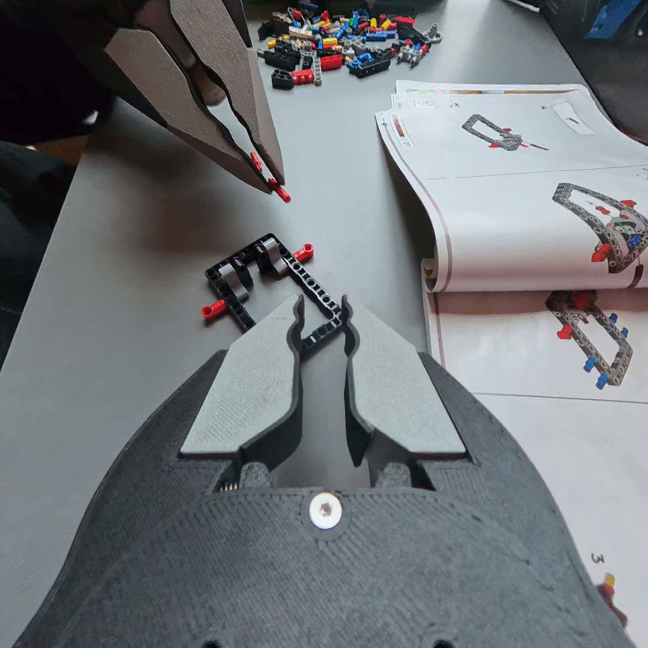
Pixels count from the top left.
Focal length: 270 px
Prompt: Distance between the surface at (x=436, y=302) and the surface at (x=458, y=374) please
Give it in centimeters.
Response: About 4.7 centimeters

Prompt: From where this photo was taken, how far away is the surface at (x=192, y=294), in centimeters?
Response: About 18.5 centimeters

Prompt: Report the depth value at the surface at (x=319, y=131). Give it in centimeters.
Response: About 25.3 centimeters

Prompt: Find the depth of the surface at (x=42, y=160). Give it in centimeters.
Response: About 21.6 centimeters

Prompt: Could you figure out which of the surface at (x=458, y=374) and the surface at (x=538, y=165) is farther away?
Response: The surface at (x=538, y=165)

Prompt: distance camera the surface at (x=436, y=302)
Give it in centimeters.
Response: About 17.5 centimeters

